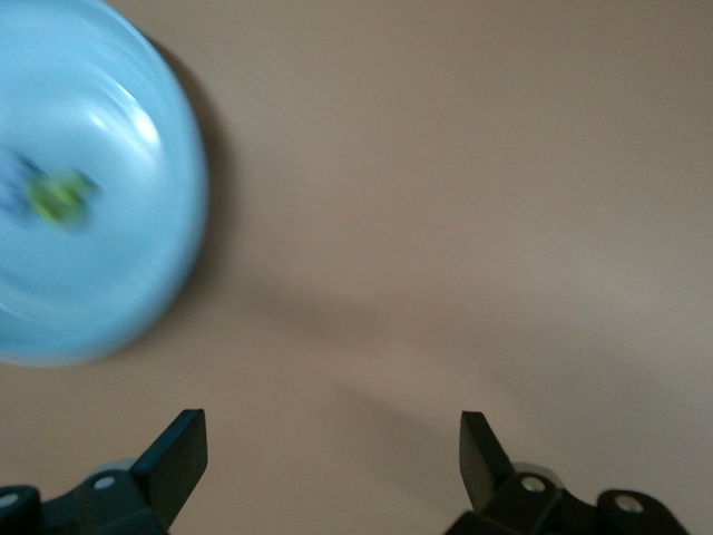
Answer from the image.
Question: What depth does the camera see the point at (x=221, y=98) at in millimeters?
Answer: 239

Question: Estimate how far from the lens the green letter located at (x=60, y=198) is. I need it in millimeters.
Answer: 242

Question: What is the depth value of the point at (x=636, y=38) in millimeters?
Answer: 223

